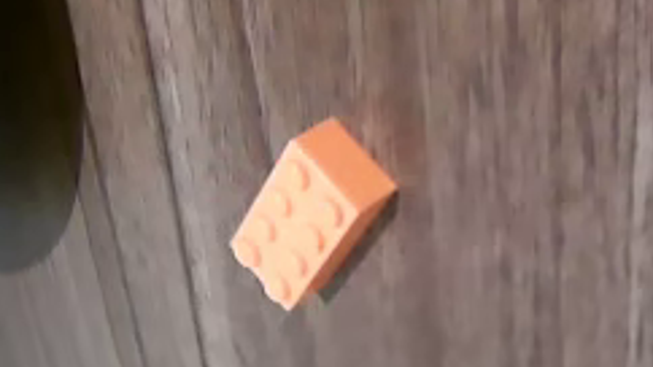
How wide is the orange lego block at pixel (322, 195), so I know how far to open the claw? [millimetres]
19

